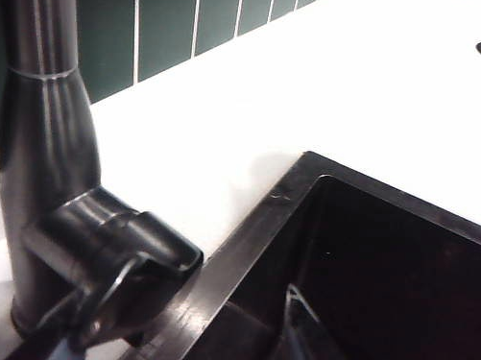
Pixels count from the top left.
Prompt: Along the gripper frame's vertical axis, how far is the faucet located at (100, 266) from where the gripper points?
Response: 43 millimetres down

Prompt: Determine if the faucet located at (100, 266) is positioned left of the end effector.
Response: yes

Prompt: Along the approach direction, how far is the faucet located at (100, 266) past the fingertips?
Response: 52 millimetres

